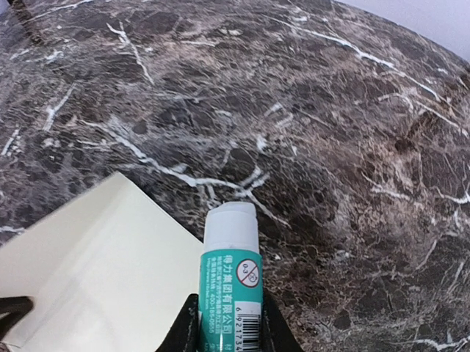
Query: Measuring horizontal pixel position from the image's left edge, is the small white cap at pixel x=230, y=223 farther from that edge than the envelope?
(A) yes (B) no
Result: (A) yes
Query: To put a marker next to the small white cap at pixel x=230, y=223 on the side farthest from the envelope, should it go on the left or right of the small white cap at pixel x=230, y=223 in the photo?
(A) right (B) left
Result: (A) right
Query: Sorting objects by depth in ascending order, with depth measured from the camera, which comes last, the envelope or the small white cap at pixel x=230, y=223?
(A) the small white cap (B) the envelope
Result: (B) the envelope
Query: If the gripper always grabs whichever remaining object is closest to the camera, would it grab the envelope later than the small white cap at pixel x=230, y=223?
(A) yes (B) no
Result: (A) yes
